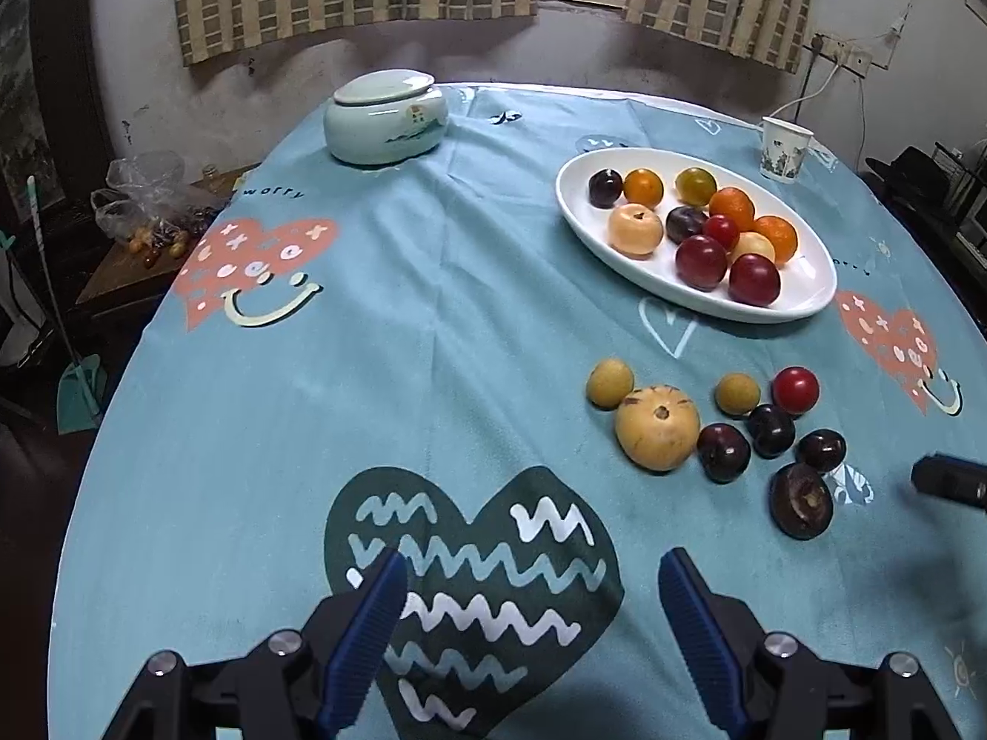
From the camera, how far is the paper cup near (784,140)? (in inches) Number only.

16.5

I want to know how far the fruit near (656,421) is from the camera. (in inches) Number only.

8.6

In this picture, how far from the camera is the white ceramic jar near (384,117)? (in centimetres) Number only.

34.2

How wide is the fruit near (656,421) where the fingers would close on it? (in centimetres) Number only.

4.3

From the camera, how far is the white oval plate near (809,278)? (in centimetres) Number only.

32.9

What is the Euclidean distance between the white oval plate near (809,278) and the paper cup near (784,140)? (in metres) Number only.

0.260

